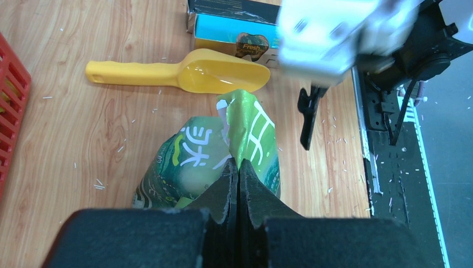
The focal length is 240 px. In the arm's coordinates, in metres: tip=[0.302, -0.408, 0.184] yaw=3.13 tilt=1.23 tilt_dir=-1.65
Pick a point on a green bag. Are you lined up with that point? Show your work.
Green bag: pixel (189, 164)
Going straight down, the gripper lands at: (238, 164)
Gap right in the picture ≈ -0.029 m
Gap up in the picture ≈ 0.004 m
Picture right, in the arm's axes = (cos(yaw), sin(yaw)) = (cos(3.13), sin(3.13)) = (-1.000, 0.012)
Picture up, in the arm's axes = (-sin(yaw), cos(yaw)) = (-0.012, -1.000)
Move = gap right * picture right + gap up * picture up = -0.029 * (-1.000, 0.012) + 0.004 * (-0.012, -1.000) = (0.029, -0.004) m
Target = tip + move = (0.302, -0.408) + (0.029, -0.004) = (0.331, -0.412) m
Length of the move = sqrt(0.029^2 + (-0.004)^2) = 0.029 m
Lined up (within 0.02 m)? 0.029 >= 0.02, so no
